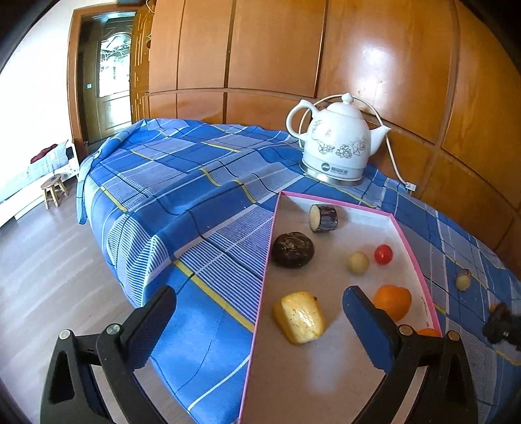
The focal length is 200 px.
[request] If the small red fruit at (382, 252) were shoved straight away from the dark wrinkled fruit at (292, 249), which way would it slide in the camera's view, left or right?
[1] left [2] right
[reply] 2
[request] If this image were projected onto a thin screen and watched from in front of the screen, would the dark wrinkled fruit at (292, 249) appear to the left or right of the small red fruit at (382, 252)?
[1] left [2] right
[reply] 1
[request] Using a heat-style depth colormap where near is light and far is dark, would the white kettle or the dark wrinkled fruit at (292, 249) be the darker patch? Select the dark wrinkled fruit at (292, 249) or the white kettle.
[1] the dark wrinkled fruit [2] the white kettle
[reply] 2
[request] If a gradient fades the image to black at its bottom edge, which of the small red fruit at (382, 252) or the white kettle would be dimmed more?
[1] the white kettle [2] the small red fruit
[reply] 2
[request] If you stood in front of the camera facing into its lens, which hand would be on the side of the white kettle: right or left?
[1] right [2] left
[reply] 2
